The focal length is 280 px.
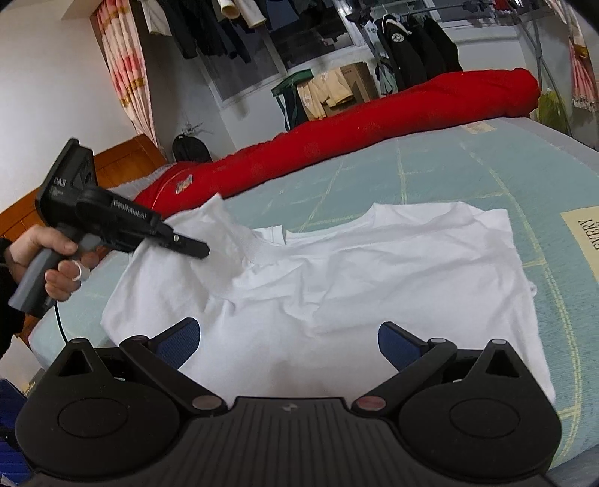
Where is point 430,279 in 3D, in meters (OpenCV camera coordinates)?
(0.127, 0.021, 0.225)

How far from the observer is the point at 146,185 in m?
1.521

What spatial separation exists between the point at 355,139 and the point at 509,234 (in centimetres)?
63.9

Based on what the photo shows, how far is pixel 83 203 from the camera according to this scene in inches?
8.32

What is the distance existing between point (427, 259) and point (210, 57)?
3.334 m

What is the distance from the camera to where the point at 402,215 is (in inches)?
13.42

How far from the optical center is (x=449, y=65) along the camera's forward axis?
1485mm

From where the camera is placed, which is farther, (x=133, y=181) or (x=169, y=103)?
(x=169, y=103)

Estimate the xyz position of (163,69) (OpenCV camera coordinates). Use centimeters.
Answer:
(-126.0, -187.8, 210.3)

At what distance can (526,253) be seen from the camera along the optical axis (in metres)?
0.203

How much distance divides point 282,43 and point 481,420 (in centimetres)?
311.8

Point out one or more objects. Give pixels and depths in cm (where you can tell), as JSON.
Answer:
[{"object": "long red bolster", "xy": [374, 127], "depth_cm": 74.8}, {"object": "pale green checked bed cover", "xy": [468, 165], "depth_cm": 41.0}, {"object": "printed label", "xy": [584, 239]}, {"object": "white T-shirt", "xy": [336, 284], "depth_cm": 28.6}, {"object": "wooden headboard", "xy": [124, 165], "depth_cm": 155.6}]

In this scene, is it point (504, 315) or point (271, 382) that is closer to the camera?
point (504, 315)

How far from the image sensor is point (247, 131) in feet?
9.393

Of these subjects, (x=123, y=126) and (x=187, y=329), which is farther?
(x=123, y=126)

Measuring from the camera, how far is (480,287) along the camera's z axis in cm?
18.7

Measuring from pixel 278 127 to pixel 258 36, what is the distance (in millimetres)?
1079

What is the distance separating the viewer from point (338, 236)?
36.8 centimetres
